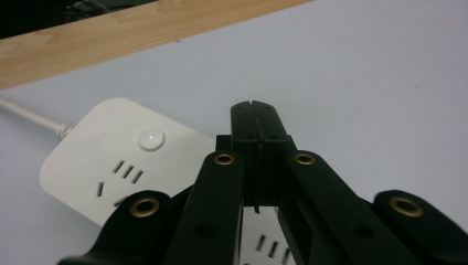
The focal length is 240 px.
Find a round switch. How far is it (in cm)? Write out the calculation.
Position in the image: (151, 137)
Opposite edges: (138, 139), (163, 139)
Size in the image = 163 - 138 = 25 px
Real size ~ 1.5 cm
Distance from the camera = focal length * real size / size in the image = 240 * 1.5 / 25 = 14.4 cm
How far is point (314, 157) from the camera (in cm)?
7.7
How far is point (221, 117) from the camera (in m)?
0.185
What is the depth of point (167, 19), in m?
0.272
